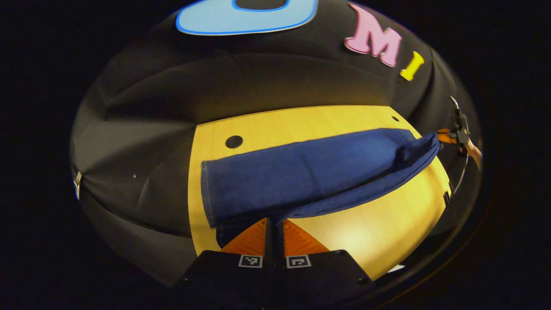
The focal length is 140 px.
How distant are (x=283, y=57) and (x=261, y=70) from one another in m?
0.067

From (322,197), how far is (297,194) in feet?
0.175

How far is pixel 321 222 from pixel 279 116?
1.215ft

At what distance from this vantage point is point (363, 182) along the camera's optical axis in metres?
0.280

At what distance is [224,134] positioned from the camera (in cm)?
38.2

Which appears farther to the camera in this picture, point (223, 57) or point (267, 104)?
point (267, 104)

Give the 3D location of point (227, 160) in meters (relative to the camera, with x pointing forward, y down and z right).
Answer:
(0.321, 0.008, -0.116)

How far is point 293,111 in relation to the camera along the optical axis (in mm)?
451

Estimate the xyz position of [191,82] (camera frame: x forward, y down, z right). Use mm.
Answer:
(229, -200, -195)

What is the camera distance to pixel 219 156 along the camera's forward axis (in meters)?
0.330

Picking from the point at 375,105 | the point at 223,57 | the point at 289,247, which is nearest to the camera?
the point at 289,247

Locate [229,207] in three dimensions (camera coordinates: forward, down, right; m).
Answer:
(0.251, 0.113, -0.092)

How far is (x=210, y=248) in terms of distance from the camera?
0.191m

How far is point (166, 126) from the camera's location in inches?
12.44

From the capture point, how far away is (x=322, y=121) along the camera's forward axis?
0.419m

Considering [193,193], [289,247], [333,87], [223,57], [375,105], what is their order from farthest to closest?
[375,105]
[333,87]
[193,193]
[223,57]
[289,247]

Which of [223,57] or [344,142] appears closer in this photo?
[223,57]

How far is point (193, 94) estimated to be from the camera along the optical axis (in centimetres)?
27.0

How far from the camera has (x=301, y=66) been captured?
0.267 m

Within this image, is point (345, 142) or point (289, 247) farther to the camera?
point (345, 142)

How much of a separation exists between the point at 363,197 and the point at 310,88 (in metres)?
0.370

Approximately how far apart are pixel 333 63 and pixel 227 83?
0.288 meters

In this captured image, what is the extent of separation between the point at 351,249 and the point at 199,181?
0.373 m
